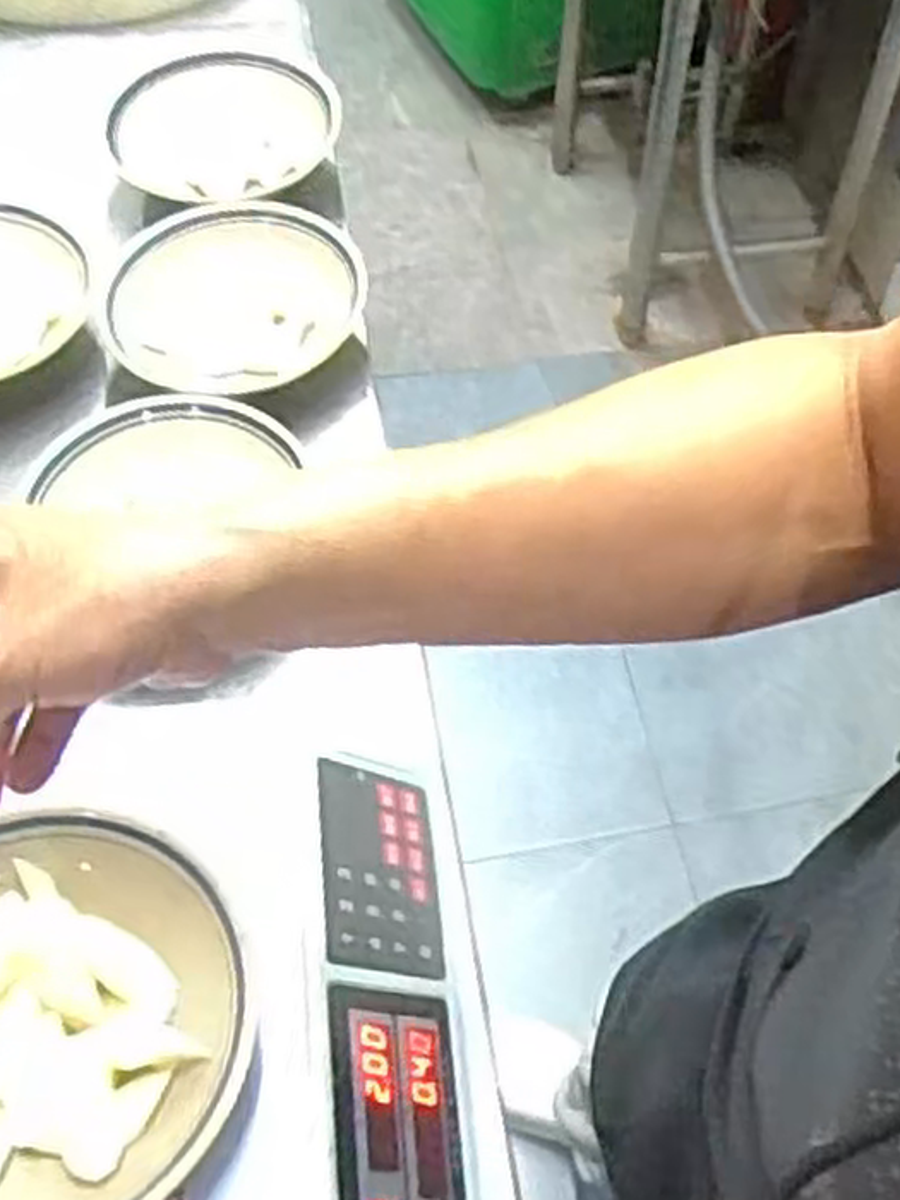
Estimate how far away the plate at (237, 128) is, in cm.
104.8
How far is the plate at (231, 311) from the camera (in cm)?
95.1
